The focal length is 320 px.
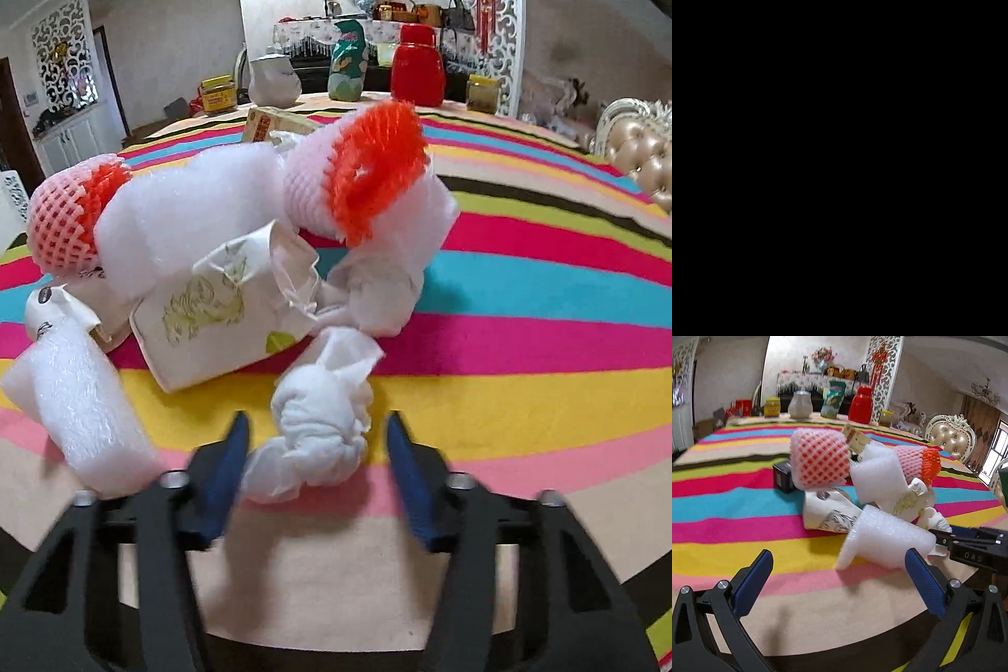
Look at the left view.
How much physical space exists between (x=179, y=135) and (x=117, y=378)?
0.658m

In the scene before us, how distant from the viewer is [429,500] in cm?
7.2

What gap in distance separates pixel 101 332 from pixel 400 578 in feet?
0.648

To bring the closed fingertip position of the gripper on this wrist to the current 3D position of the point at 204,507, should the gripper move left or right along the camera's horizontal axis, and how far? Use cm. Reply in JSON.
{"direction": "left", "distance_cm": 2.6}

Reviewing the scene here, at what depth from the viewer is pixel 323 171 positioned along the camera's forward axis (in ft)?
0.445

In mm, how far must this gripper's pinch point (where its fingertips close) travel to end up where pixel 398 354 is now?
59

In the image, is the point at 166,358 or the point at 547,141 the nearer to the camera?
the point at 166,358

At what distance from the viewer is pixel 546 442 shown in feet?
0.415

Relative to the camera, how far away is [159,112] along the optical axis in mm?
2759

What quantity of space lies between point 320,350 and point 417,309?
0.263 ft

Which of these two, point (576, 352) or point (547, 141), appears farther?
point (547, 141)

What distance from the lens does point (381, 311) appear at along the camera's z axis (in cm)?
14.9

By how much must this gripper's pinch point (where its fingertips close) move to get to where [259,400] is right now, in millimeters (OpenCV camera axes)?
(-30, -8, 18)

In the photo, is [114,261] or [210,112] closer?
[114,261]

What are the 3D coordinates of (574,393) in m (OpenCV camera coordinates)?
(0.136, 0.032, 0.142)

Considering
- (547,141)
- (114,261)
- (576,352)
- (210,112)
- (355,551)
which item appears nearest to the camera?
(355,551)

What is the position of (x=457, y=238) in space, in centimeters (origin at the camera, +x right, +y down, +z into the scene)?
(9.7, -7.7, 23.2)

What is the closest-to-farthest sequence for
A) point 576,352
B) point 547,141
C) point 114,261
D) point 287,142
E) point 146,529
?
point 146,529, point 114,261, point 576,352, point 287,142, point 547,141

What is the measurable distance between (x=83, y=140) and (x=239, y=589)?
3558 mm

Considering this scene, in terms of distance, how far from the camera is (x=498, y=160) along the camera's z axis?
1.218 feet

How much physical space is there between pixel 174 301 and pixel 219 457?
0.261 feet

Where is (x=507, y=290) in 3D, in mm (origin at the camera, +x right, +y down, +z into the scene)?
(118, -32, 194)

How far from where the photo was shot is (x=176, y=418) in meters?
0.139

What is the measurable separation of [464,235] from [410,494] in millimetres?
216

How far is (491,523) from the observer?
59mm

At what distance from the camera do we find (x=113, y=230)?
0.394 ft

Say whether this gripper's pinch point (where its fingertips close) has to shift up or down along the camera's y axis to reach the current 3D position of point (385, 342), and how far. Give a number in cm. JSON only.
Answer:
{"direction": "up", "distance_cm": 3.5}
